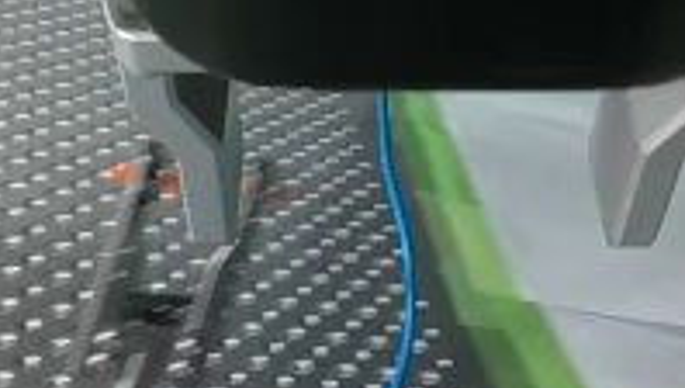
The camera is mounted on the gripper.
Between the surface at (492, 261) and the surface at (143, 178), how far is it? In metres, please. 0.361 metres.
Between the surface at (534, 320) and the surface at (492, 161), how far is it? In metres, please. 0.162 metres.
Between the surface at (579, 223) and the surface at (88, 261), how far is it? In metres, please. 0.317 metres.
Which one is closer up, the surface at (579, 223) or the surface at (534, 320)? The surface at (534, 320).
